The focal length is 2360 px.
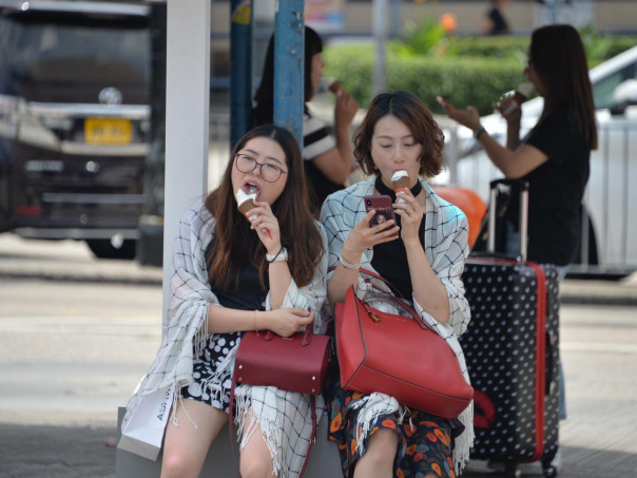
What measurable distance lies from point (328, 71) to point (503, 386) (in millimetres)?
30944

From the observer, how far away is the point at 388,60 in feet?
127

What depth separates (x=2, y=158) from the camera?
20940mm

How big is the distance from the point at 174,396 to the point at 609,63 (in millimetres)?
13219

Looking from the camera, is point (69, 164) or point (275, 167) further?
point (69, 164)

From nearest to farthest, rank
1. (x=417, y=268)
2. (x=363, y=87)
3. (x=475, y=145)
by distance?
(x=417, y=268) → (x=475, y=145) → (x=363, y=87)

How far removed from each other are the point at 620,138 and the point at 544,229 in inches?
368

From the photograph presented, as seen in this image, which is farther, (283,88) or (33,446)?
(33,446)

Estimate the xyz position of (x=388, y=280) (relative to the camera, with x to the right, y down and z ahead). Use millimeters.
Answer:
(224, 131, 7551)

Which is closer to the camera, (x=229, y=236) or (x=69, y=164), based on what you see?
(x=229, y=236)

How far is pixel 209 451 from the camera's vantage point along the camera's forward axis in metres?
7.38

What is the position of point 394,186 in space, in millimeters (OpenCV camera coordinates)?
(237, -163, 7324)

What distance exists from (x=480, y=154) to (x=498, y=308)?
393 inches

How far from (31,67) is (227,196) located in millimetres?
13980

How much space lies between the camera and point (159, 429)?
7.01m

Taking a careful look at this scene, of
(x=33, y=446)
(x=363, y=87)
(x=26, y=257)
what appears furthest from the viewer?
(x=363, y=87)

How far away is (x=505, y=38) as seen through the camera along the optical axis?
41.1m

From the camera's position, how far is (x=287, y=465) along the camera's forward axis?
277 inches

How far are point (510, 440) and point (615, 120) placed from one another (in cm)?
1028

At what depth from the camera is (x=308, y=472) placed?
7.33 metres

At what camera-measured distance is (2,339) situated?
15.4 meters

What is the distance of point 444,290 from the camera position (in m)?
7.25

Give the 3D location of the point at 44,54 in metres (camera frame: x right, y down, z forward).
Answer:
(-2.47, -1.66, 21.31)
